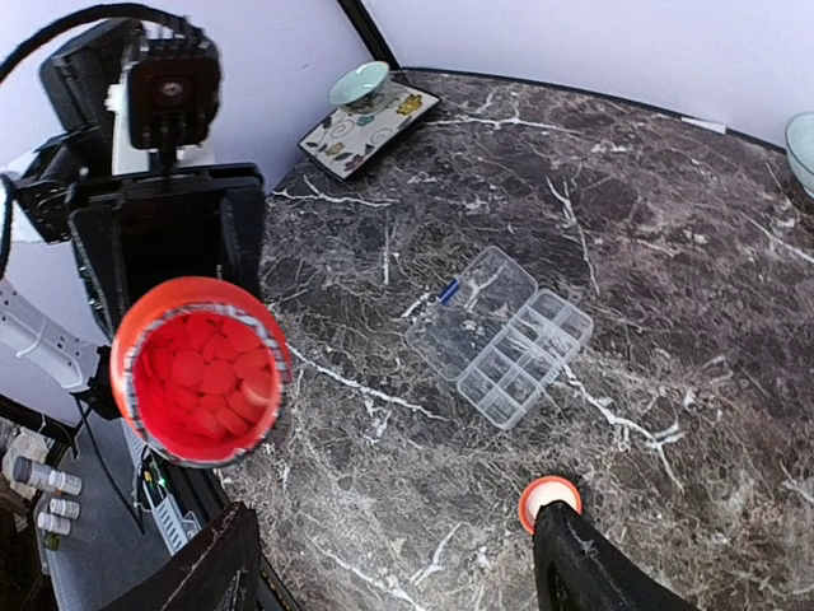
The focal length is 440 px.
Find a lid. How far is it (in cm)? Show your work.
Position in the image: (490, 292)
Opposite edges: (427, 359), (515, 264)
Apparent span = √((515 - 427)² + (359 - 264)²) = 129 px
Real span ≈ 13.6 cm
Depth = focal length · real span / apparent span = 440 · 13.6 / 129 = 46.4 cm
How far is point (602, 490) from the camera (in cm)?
30.1
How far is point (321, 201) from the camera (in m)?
0.66
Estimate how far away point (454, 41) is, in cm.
65.2
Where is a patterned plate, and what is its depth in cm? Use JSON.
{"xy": [344, 140], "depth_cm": 70.4}
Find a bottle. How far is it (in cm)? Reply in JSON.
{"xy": [29, 471], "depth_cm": 56.7}
